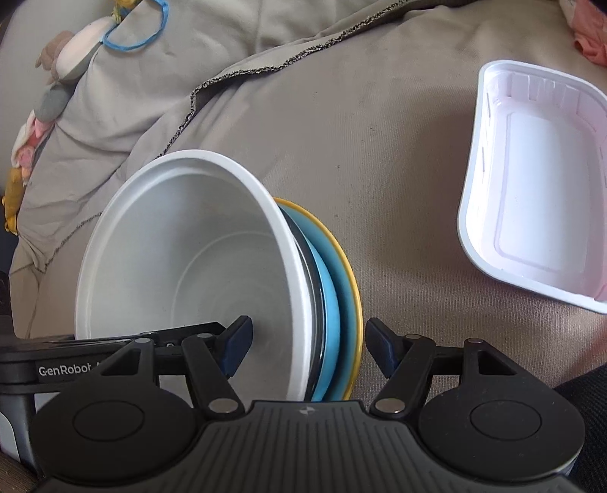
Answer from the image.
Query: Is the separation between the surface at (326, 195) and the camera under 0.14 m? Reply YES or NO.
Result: NO
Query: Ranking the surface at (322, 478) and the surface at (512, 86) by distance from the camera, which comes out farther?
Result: the surface at (512, 86)
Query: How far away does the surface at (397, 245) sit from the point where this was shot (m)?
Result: around 0.172 m
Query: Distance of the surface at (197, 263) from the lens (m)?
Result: around 0.151 m
